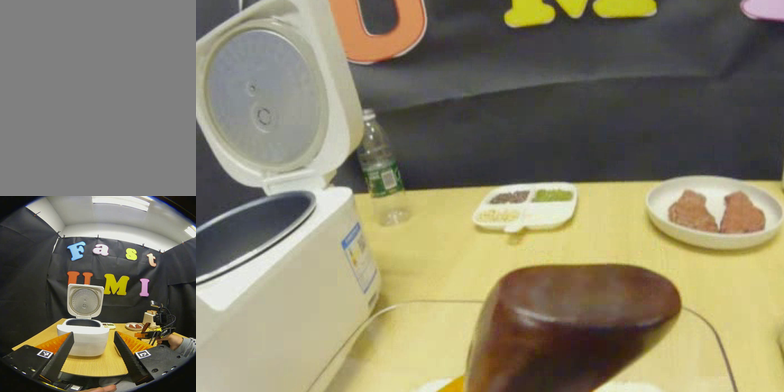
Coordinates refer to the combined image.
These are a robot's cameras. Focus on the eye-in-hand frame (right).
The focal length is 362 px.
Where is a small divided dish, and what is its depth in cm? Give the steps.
Pixel: (524, 207)
Opposite edges: (474, 213), (577, 203)
Apparent span = sqrt((577 - 474)^2 + (213 - 203)^2) = 103 px
Actual span ≈ 16.3 cm
Depth = focal length * actual span / apparent span = 362 * 16.3 / 103 = 57.3 cm
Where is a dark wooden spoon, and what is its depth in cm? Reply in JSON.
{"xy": [565, 341], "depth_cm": 5.9}
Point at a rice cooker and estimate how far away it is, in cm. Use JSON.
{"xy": [229, 325], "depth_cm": 17.1}
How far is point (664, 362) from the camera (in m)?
0.25
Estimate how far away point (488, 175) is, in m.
0.88
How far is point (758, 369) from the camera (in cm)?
21.7
